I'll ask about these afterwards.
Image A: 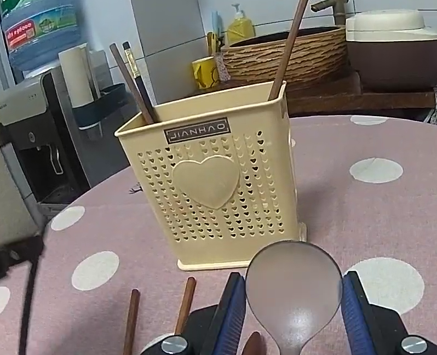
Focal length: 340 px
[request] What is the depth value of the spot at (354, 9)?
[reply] 1.003 m.
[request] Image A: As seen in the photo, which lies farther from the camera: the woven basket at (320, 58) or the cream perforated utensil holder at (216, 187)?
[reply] The woven basket.
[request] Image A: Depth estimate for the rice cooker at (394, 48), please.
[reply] 0.602 m.
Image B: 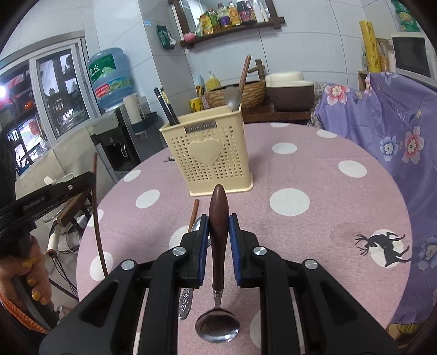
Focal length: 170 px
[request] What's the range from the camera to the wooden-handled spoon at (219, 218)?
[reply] 0.116 m.
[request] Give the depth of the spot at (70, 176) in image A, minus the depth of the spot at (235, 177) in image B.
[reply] 0.667 m.
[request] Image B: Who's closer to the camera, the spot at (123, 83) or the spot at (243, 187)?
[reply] The spot at (243, 187).
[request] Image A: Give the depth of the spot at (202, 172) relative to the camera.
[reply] 0.273 m.
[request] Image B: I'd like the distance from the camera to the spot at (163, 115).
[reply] 0.999 m.
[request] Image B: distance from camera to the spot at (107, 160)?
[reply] 1.017 m.
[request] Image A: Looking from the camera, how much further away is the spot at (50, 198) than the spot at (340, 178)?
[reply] 0.682 m.
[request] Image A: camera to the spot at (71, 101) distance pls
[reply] 0.897 m.
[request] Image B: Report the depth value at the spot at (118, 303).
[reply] 0.039 m.
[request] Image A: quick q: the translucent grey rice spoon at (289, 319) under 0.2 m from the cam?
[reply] Yes.
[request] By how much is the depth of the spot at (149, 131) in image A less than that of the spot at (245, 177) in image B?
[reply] 0.043 m.
